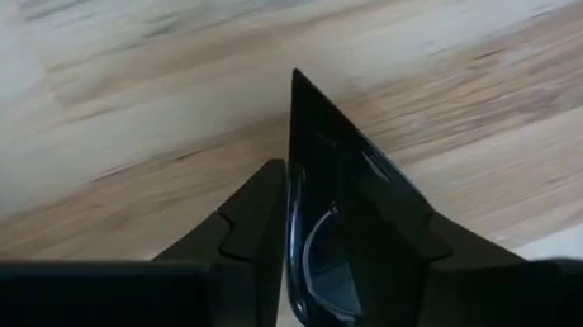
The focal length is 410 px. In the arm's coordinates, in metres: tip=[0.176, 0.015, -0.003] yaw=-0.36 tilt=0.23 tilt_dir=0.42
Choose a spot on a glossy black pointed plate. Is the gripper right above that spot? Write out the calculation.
Glossy black pointed plate: at (340, 199)
Spot straight below the gripper: (314, 181)
Gap right in the image ~ 0.004 m
Gap up in the image ~ -0.002 m
Image right, in the arm's axes = (cos(yaw), sin(yaw)) = (cos(-0.36), sin(-0.36)) = (0.936, -0.352)
Image up, in the arm's axes = (-sin(yaw), cos(yaw)) = (0.352, 0.936)
Move = gap right * image right + gap up * image up = 0.004 * (0.936, -0.352) + (-0.002) * (0.352, 0.936) = (0.003, -0.003) m
Goal = tip + move = (0.176, 0.015) + (0.003, -0.003) = (0.179, 0.012) m
Distance to move = sqrt(0.003**2 + (-0.003)**2) = 0.004 m
Lined up (within 0.02 m)? 0.004 < 0.02, so yes
